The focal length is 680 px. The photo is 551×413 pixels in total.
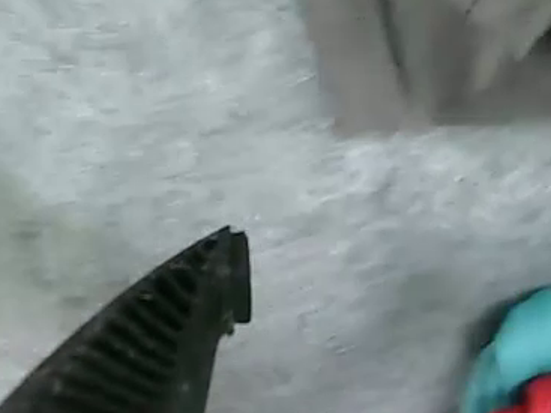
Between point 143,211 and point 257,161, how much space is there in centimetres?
3.5

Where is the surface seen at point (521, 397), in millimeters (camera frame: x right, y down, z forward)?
(63, 48, 178)

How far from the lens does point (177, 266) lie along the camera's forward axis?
11.9 cm

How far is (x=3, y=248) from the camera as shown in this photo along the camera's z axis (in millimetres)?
195

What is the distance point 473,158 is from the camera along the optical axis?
0.563ft

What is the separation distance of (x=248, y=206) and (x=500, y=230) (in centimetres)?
6.8

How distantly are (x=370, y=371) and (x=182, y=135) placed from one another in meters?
0.09

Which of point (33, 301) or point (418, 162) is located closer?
point (418, 162)

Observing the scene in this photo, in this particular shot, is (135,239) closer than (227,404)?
Yes

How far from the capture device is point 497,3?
0.343 ft

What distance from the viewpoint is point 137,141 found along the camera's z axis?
0.17 meters

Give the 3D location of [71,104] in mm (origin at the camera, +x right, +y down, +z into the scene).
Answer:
(-51, -26, 171)

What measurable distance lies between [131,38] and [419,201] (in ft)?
0.28

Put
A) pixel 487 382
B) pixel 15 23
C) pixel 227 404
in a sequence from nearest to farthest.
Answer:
pixel 15 23 → pixel 487 382 → pixel 227 404

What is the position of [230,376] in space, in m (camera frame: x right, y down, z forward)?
(-0.014, 0.052, 0.215)

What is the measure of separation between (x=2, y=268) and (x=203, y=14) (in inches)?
3.79

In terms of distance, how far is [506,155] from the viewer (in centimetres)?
17.0

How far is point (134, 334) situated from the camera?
0.10 m

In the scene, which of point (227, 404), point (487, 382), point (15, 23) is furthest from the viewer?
point (227, 404)

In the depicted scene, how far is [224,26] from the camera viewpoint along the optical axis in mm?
158

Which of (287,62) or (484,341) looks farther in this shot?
(484,341)

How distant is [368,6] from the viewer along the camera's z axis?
15.3cm

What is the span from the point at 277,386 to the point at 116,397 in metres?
0.13
